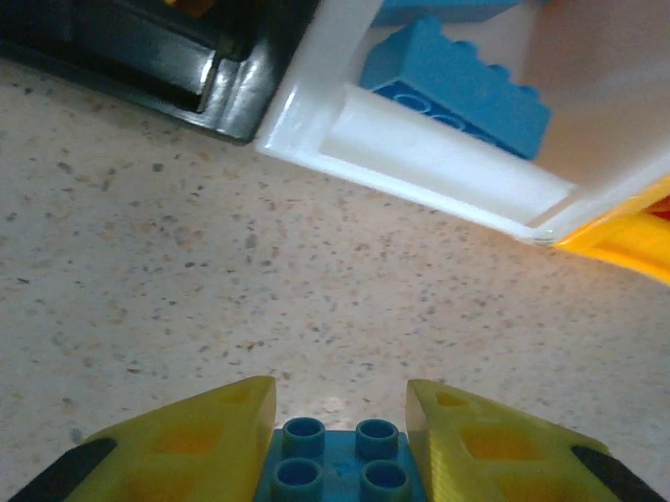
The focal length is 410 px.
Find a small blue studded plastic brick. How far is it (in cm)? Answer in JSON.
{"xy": [417, 68], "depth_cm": 12.3}
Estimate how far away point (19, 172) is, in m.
0.117
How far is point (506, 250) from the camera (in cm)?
19.2
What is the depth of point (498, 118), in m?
0.137
